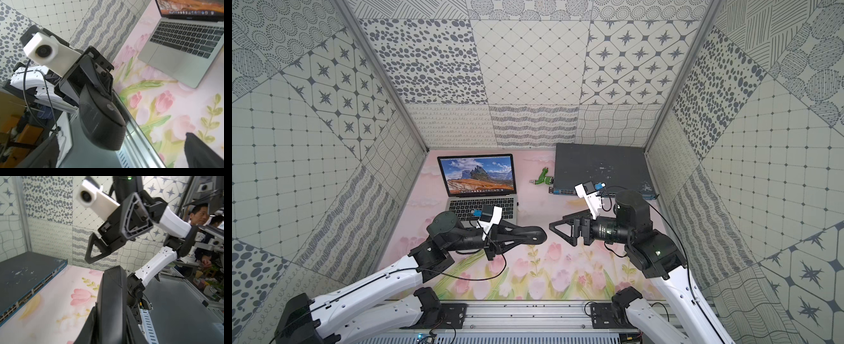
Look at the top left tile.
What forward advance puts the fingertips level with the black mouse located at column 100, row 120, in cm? 3.3cm.
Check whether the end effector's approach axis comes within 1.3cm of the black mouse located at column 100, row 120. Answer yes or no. No.
